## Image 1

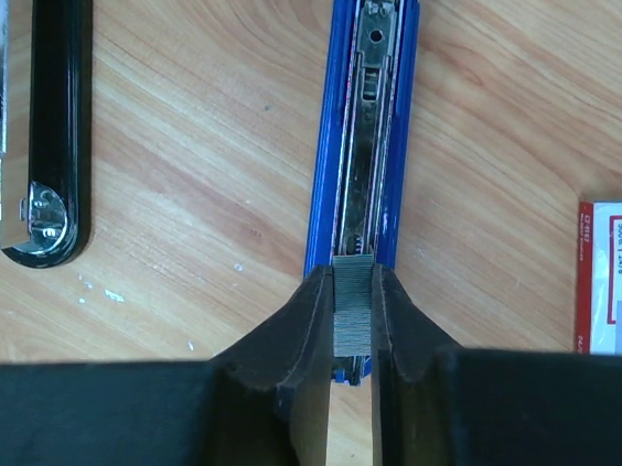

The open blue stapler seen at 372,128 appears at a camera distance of 15.1 centimetres.
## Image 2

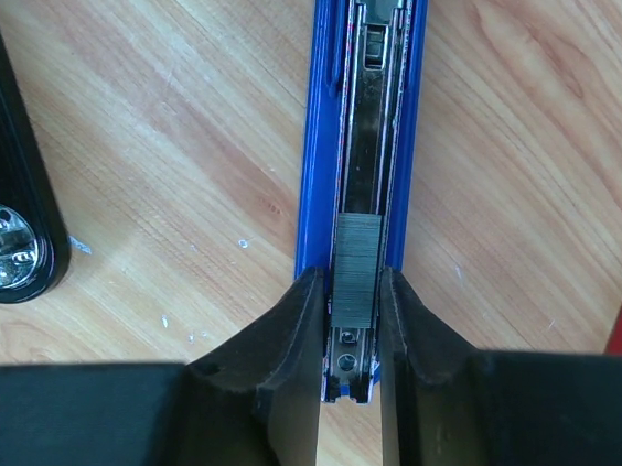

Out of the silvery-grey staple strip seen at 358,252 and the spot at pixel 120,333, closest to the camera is the silvery-grey staple strip seen at 358,252.
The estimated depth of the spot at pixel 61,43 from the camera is 14.5 centimetres.
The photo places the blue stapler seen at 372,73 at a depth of 11.9 centimetres.
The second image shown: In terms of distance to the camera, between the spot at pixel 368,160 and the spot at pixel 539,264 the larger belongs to the spot at pixel 539,264.
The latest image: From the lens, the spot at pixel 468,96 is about 14.6 centimetres away.
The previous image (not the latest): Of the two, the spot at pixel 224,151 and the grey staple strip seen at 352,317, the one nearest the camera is the grey staple strip seen at 352,317.
